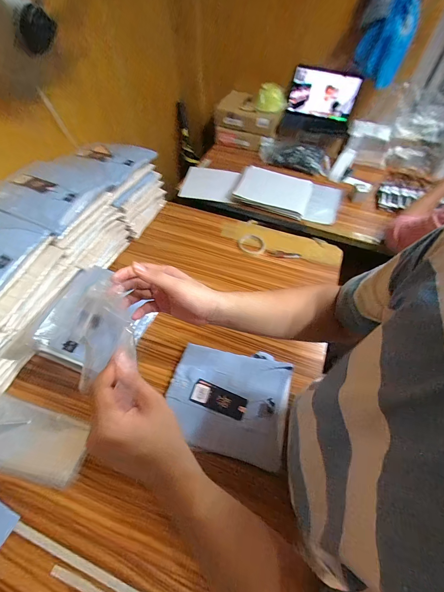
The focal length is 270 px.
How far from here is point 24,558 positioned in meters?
0.446

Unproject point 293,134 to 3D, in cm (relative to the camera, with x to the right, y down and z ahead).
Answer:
(30.8, -69.9, 116.2)

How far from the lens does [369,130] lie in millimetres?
1107

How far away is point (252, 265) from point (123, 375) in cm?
61.2

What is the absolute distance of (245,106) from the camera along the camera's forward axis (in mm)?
1120

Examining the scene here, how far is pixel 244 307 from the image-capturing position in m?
0.409

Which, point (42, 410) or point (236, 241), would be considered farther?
point (236, 241)

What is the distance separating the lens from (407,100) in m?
0.992

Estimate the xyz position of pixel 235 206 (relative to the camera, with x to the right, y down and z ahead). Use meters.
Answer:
(0.052, -0.336, 1.005)

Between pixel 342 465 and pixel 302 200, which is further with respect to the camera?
pixel 302 200

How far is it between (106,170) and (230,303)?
592 mm

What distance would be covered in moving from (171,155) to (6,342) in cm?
121.0

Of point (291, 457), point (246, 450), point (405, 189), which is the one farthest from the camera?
point (405, 189)

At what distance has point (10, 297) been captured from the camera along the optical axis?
55.3 cm

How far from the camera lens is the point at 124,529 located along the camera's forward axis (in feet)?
1.551

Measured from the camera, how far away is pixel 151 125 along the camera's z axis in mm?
1304

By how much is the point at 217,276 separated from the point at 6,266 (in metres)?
0.500

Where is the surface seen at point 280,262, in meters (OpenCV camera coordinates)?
(0.184, -0.106, 0.842)

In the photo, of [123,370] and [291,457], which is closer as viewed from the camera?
[123,370]

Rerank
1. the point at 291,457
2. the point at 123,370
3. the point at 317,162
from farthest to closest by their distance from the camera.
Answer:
the point at 317,162 > the point at 291,457 > the point at 123,370

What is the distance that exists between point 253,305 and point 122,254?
575mm

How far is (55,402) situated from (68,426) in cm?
6.7

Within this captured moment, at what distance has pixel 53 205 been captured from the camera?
62.5 centimetres
